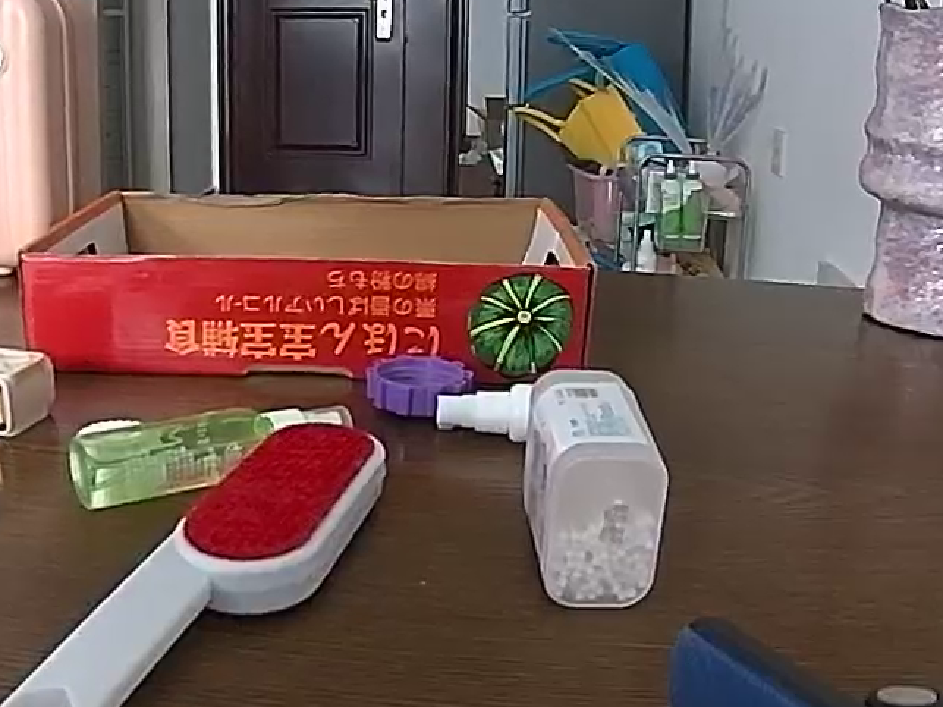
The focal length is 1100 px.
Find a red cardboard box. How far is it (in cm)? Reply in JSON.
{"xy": [302, 308], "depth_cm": 60.5}
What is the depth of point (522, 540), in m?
0.434
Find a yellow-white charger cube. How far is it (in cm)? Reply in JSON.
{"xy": [2, 392], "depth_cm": 52.8}
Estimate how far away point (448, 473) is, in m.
0.497
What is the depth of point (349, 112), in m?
5.041
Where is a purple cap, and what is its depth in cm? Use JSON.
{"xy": [415, 385], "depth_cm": 55.3}
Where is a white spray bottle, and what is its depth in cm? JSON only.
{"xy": [486, 411], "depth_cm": 52.6}
